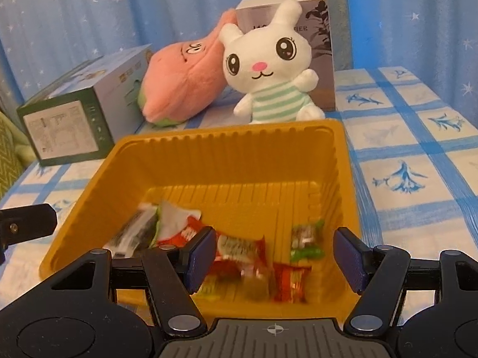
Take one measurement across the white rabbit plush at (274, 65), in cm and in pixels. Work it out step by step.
Actual size ≈ 12.2 cm
Edge pixels: (225, 77), (311, 57)
Size in the image = √((311 − 225)² + (77 − 57)²) = 88 px
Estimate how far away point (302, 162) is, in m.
0.35
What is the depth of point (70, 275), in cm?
6.8
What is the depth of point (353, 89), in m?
0.56
